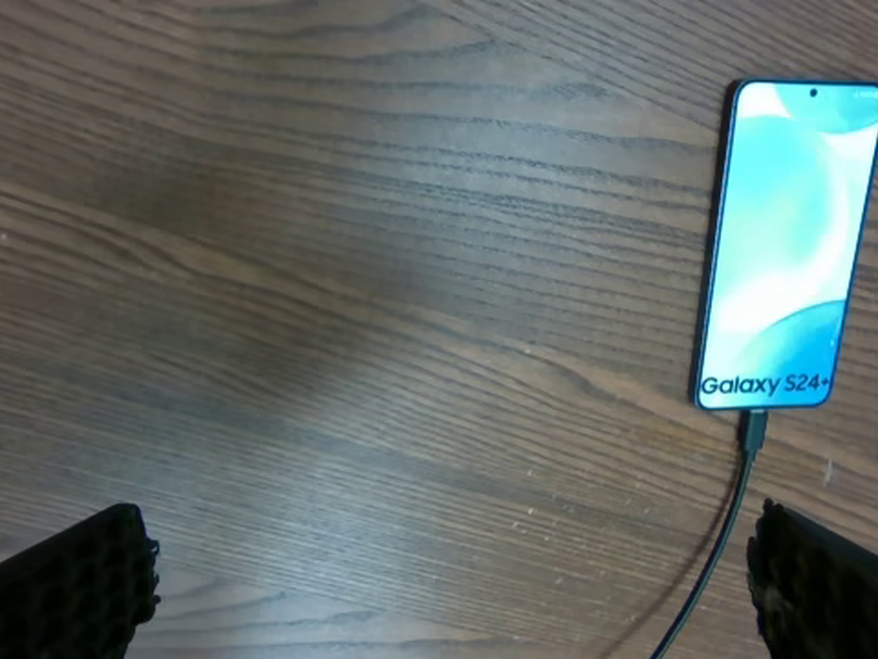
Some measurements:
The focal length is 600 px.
**pointing at the phone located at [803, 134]: required horizontal and vertical move
Roughly is fine.**
17 centimeters to the right / 3 centimeters up

**The phone: still ahead of the fingertips after they advance 10 centimeters in the direction they face? Return a boolean.**
true

